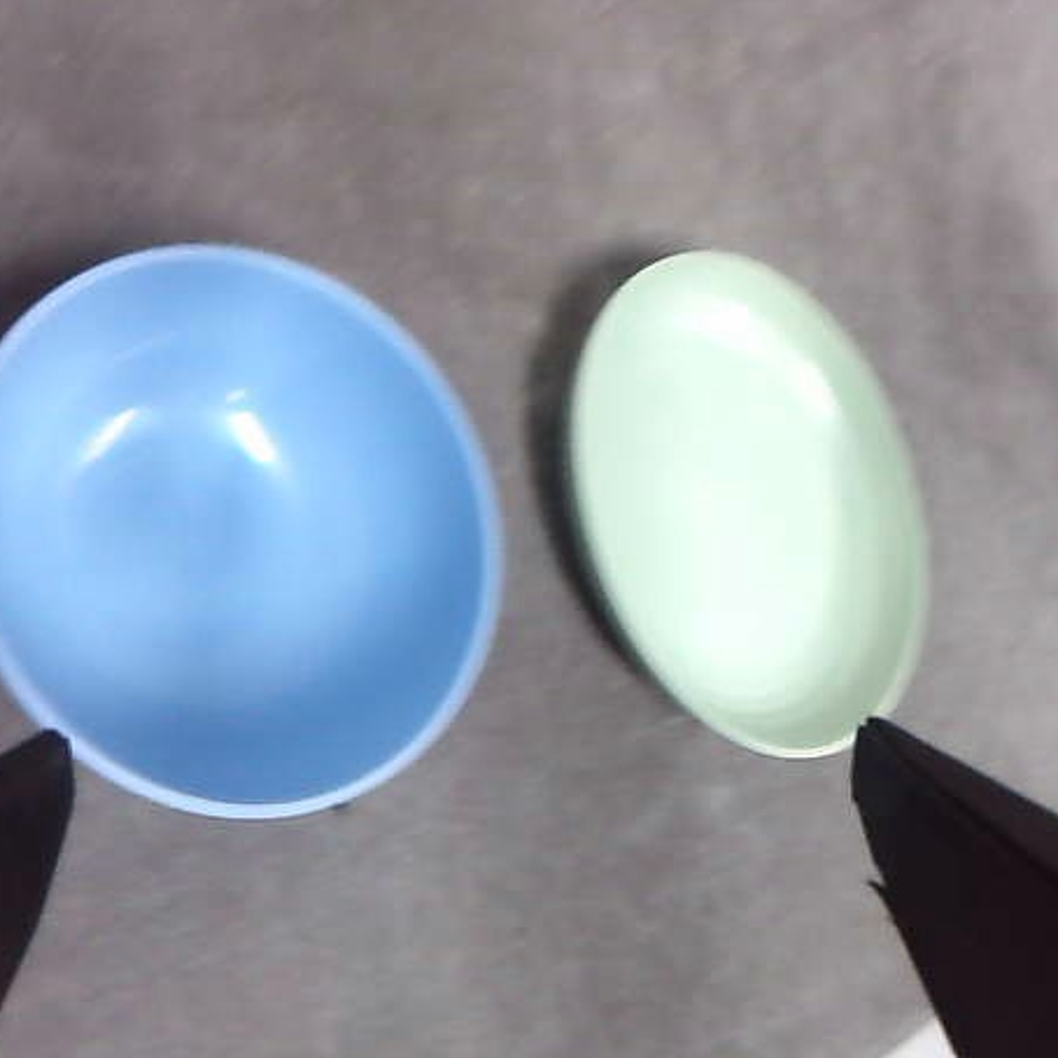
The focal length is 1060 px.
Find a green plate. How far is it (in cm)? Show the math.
Position in the image: (746, 497)
Endpoints: (685, 255), (811, 757)
Span in pixels = sqrt((811 - 685)**2 + (757 - 255)**2) = 518 px
True span ~ 19.9 cm
Distance = focal length * true span / span in pixels = 1060 * 19.9 / 518 = 40.7 cm
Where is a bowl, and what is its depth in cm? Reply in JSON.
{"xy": [224, 520], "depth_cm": 30.1}
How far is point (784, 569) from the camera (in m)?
0.442
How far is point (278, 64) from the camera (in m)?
0.353
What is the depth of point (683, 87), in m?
0.488
